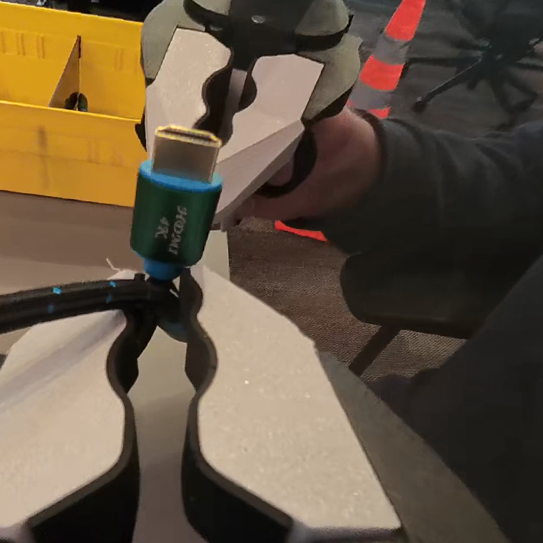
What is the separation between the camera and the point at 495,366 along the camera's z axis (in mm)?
312

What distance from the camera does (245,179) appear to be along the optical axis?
0.160 metres

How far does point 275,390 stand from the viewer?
0.280 ft

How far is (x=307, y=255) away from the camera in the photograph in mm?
1586

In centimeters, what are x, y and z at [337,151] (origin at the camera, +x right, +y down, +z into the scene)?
(3.4, -7.1, 30.9)

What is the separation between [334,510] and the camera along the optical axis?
66 mm

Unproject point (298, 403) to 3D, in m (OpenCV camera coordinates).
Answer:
(0.004, 0.024, 0.083)

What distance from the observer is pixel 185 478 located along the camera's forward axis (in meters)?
0.077

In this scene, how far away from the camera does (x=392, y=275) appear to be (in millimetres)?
402

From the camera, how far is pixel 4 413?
0.069 metres

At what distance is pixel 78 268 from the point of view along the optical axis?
39.3cm
